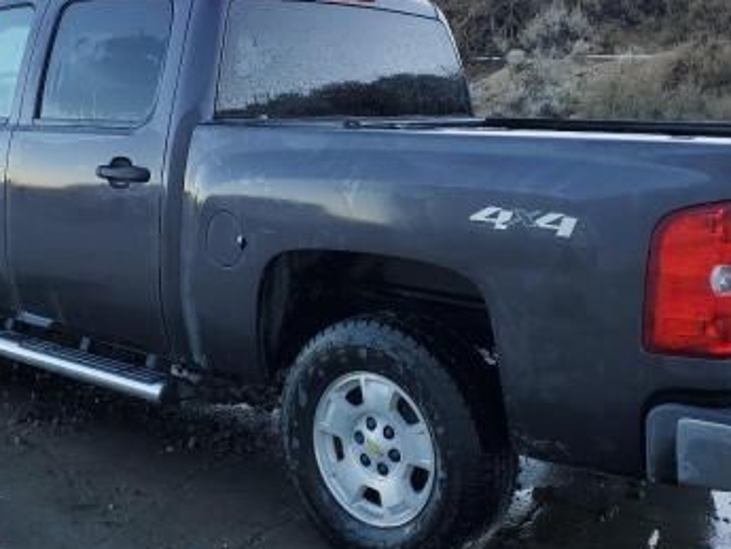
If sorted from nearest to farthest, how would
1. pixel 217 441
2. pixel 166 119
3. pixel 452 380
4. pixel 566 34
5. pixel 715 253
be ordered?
pixel 715 253 < pixel 452 380 < pixel 166 119 < pixel 217 441 < pixel 566 34

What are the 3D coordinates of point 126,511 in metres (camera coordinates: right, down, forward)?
(-0.92, 0.91, 4.25)

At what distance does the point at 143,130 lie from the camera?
4254 mm

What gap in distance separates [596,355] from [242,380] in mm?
1533

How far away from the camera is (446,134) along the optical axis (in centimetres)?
349

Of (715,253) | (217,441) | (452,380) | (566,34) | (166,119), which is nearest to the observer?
(715,253)

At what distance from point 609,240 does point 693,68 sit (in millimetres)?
12220

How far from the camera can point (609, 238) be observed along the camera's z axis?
120 inches

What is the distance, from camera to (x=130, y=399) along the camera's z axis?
18.4ft

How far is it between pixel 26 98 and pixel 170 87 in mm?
1003

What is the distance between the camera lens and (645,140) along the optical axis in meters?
3.02

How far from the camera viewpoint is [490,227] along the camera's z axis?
3.28m

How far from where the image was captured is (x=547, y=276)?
3.18 meters

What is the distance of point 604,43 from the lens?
18.5 metres

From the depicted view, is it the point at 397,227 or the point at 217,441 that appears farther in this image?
the point at 217,441

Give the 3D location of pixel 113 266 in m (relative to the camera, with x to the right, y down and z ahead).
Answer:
(-1.00, -0.03, 4.38)

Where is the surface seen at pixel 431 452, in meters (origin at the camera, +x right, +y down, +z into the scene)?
(0.21, 0.58, 3.60)

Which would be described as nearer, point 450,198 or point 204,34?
point 450,198

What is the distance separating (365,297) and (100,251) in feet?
3.75

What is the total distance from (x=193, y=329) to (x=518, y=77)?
1244 centimetres

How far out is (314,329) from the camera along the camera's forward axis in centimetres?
416

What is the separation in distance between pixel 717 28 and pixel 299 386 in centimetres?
1530

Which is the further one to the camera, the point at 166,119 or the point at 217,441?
the point at 217,441
